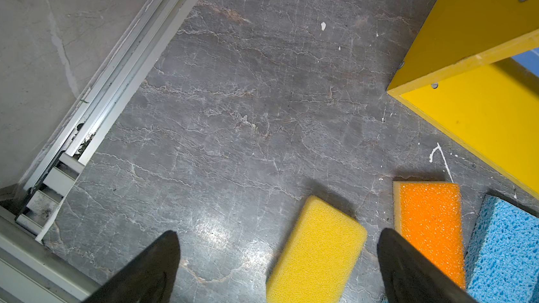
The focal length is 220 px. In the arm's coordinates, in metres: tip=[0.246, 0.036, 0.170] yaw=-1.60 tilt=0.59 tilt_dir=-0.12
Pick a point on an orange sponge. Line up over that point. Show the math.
Orange sponge: pixel (429, 225)
Where the gripper would land: (270, 186)
Offset right in the picture ≈ 0.178 m
Offset up in the picture ≈ -0.041 m
Picture right, in the arm's axes = (cos(yaw), sin(yaw)) = (cos(-1.60), sin(-1.60)) = (-0.029, -1.000)
Picture up, in the arm's axes = (-sin(yaw), cos(yaw)) = (1.000, -0.029)
Move = offset right × picture right + offset up × picture up = 0.178 × (-0.029, -1.000) + (-0.041) × (1.000, -0.029) = (-0.046, -0.177) m
New position = tip + move = (0.246, 0.036) + (-0.046, -0.177) = (0.200, -0.141) m
Distance to move = √((-0.046)² + (-0.177)²) = 0.183 m
Lined up before moving (within 0.02 m)? 0.183 ≥ 0.02, so no
